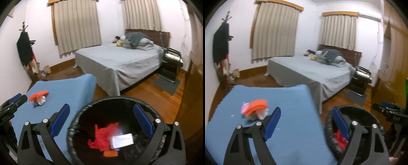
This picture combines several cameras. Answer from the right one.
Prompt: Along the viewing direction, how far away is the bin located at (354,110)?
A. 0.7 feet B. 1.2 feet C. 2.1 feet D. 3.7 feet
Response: B

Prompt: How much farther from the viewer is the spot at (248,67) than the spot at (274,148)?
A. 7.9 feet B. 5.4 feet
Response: B

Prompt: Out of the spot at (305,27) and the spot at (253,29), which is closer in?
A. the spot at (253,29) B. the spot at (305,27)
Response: A

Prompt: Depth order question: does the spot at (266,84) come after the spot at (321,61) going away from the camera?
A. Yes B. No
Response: B

